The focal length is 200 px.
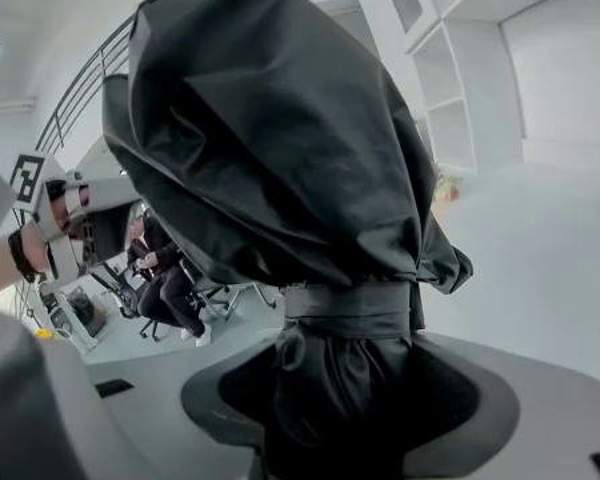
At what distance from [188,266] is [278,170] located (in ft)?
5.409

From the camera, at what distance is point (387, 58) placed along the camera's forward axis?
1137 mm

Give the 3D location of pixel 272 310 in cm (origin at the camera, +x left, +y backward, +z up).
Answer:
(23.5, -164.8, -57.4)

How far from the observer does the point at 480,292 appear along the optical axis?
167mm

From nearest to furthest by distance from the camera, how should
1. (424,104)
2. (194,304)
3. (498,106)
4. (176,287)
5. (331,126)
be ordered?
1. (331,126)
2. (498,106)
3. (424,104)
4. (176,287)
5. (194,304)

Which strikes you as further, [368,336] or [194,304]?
[194,304]

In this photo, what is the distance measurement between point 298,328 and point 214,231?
5.7cm

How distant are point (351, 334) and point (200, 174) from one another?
0.296 ft

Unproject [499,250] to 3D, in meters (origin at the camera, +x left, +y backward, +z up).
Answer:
(-0.277, -0.198, -0.018)

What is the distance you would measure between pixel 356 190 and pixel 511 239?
1.030ft

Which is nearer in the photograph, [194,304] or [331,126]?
[331,126]

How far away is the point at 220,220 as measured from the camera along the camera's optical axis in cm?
8.8

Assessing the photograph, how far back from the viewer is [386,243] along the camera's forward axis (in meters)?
0.079

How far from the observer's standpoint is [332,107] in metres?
0.068

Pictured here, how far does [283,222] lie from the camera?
0.080m

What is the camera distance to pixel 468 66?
0.328 meters

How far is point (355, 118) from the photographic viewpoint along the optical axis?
0.231ft

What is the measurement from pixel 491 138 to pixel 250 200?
73.8cm

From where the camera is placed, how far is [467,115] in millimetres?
397

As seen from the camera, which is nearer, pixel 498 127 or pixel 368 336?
pixel 368 336

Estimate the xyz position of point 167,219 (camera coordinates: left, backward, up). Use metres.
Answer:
(0.063, -0.090, 0.009)

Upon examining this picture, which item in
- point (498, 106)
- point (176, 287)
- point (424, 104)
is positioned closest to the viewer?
point (498, 106)

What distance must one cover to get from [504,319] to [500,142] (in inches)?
25.12
